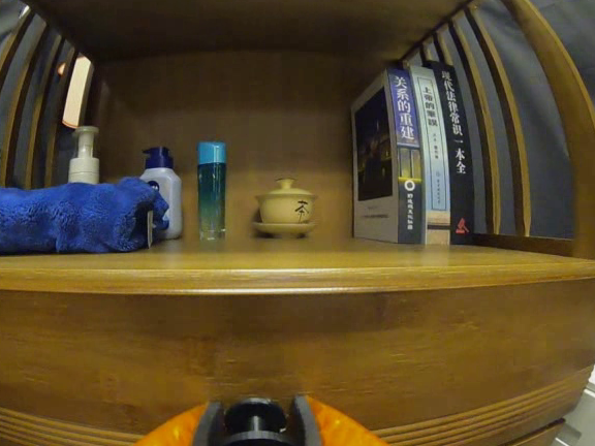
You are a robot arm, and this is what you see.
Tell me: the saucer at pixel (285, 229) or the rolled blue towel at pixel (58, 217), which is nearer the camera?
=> The rolled blue towel.
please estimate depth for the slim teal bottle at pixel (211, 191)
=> 44.2 centimeters.
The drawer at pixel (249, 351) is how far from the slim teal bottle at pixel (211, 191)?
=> 33.9 centimeters.
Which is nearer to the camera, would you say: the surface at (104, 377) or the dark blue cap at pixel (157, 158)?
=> The surface at (104, 377).
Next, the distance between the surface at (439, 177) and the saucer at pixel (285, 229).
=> 21.3 centimeters.
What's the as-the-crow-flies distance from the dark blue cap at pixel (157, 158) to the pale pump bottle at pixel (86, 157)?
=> 10.7 centimeters.
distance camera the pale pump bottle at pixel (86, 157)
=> 40.7 centimeters.
